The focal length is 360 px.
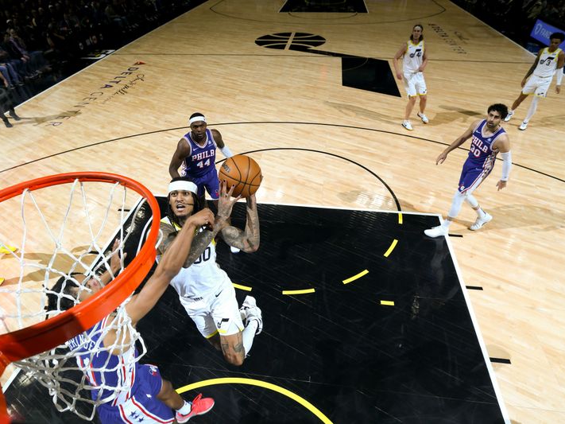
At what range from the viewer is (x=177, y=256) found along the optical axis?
201cm

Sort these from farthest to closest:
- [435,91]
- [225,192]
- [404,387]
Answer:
[435,91] > [404,387] > [225,192]

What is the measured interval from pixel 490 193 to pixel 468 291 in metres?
2.17

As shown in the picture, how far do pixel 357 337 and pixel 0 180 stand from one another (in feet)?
19.5

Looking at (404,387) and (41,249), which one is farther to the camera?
(41,249)

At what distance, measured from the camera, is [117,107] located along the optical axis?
8.22m

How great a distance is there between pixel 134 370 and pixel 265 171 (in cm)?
404

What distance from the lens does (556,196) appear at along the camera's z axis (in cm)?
529

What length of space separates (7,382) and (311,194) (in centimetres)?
398

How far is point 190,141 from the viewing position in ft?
13.0

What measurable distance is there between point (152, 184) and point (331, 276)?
3.18 m

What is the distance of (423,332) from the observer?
348 cm

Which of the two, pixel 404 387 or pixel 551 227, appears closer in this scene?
pixel 404 387

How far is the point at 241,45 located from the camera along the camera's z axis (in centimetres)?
1244

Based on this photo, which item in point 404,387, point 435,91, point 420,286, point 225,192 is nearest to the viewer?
point 225,192

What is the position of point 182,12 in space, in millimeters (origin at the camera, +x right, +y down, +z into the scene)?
(-4850, -9656, 17620)

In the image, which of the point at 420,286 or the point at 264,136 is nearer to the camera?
the point at 420,286

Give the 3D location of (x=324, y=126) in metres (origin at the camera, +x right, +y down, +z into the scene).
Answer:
(0.83, -1.70, 7.25)

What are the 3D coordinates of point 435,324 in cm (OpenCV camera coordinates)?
(149, 109, 355)

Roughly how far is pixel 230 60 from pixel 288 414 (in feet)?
34.0

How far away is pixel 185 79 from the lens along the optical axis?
9699 mm

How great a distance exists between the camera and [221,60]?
11134 mm

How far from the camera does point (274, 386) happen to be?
305cm
